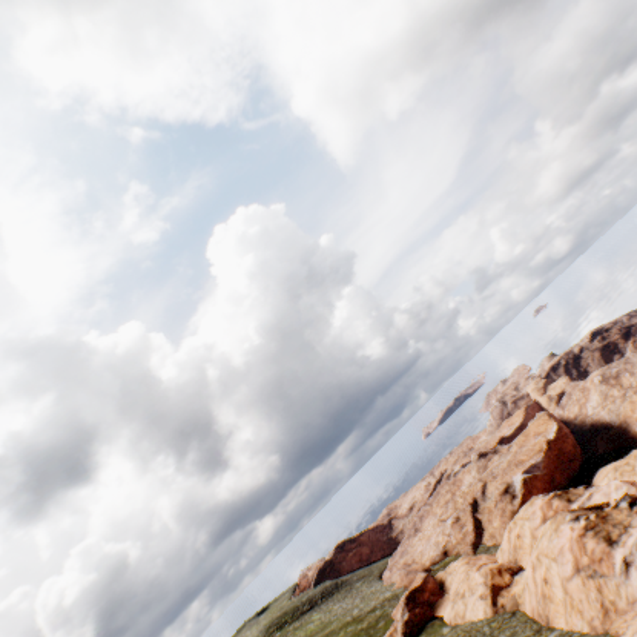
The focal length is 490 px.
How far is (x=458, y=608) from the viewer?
4987 cm

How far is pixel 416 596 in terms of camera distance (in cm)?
5739

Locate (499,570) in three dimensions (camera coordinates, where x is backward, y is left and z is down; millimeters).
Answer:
(-48509, -17455, 24409)

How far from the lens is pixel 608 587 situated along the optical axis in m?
33.6

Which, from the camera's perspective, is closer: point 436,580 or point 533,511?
point 533,511

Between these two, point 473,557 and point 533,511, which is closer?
point 533,511

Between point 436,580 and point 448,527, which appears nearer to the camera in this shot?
point 436,580

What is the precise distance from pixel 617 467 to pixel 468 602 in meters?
25.1

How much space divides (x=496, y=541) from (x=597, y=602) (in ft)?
115

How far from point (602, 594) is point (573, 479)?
47115 millimetres

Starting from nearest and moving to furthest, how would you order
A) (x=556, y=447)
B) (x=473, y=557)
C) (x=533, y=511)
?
(x=533, y=511), (x=473, y=557), (x=556, y=447)

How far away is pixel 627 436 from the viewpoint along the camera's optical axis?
257ft

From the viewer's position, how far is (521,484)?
222ft

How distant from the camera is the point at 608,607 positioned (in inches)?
1308

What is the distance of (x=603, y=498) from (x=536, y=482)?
21.7 m

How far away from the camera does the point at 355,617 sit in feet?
219

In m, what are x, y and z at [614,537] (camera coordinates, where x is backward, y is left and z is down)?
(-34.62, -20.30, 15.12)

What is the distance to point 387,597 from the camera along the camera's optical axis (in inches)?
2713

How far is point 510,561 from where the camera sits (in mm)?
52413

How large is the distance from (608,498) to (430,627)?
73.2 ft

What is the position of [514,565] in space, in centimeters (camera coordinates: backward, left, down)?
(-5007, -1954, 2472)

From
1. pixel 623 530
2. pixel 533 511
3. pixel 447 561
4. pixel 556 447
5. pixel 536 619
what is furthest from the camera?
pixel 556 447

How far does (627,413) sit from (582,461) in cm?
1027
